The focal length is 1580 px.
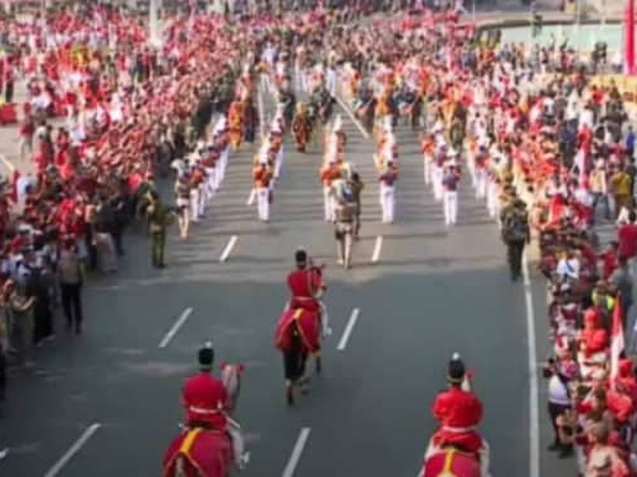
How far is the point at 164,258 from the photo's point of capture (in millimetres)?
27732

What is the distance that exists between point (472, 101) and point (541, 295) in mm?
17931

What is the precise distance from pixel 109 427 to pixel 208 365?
162 inches

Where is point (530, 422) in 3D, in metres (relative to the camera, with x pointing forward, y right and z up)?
(18.30, 2.45, -2.13)

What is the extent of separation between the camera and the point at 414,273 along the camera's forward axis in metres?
26.8

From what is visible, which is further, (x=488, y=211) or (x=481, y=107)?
(x=481, y=107)

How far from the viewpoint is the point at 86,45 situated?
63386mm

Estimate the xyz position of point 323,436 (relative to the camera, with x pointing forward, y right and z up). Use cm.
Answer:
(1782, 6, -224)

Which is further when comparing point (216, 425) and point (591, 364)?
point (591, 364)

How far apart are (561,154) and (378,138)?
841cm

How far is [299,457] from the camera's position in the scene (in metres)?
17.1

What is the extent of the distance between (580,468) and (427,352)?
563 cm

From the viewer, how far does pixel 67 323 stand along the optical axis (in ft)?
75.7

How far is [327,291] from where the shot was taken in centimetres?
2524

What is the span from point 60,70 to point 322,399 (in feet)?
119

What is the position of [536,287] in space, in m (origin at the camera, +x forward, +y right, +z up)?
(25.51, 3.52, -0.79)

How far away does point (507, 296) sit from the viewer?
25003 millimetres

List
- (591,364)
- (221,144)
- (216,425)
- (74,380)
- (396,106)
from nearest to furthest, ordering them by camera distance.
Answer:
1. (216,425)
2. (591,364)
3. (74,380)
4. (221,144)
5. (396,106)

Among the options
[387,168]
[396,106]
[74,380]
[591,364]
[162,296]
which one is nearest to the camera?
[591,364]

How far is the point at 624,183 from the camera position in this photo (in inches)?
1189

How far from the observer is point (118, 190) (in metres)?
29.5

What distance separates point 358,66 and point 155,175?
19752 mm
